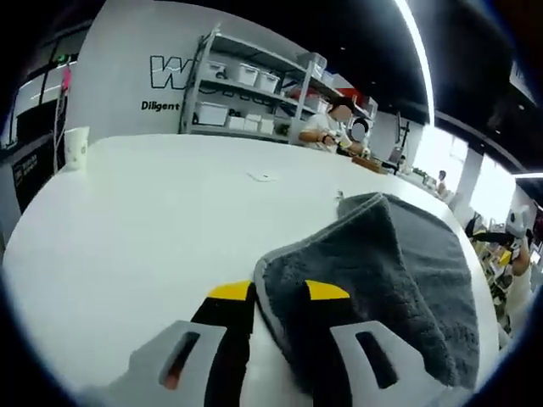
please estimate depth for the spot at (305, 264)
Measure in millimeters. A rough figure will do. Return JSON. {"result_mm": 148}
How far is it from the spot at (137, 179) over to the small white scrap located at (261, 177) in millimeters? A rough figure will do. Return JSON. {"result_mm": 247}
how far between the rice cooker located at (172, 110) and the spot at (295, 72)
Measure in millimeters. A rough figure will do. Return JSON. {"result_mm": null}
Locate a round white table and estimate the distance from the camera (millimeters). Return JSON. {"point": [144, 220], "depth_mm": 157}
